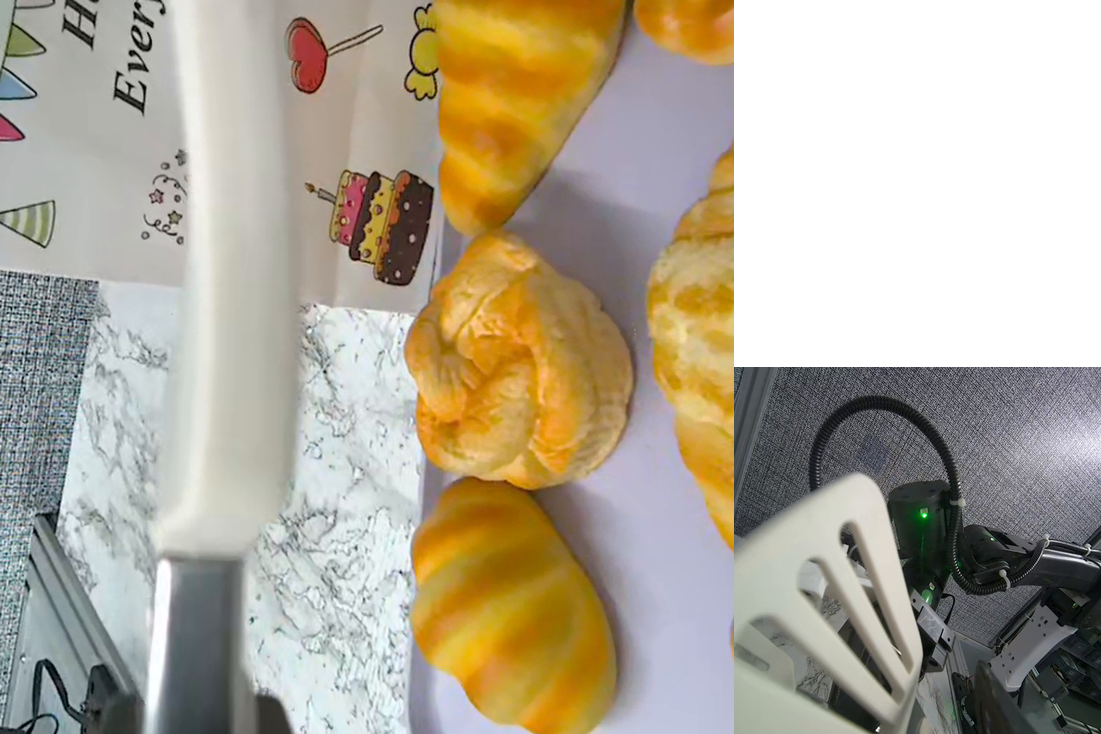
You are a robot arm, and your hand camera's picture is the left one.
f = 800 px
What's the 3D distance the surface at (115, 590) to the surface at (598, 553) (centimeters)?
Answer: That's roughly 46.0 centimetres.
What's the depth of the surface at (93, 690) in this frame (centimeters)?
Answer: About 66.4 centimetres.
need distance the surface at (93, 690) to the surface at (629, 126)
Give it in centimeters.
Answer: I get 58.6 centimetres.
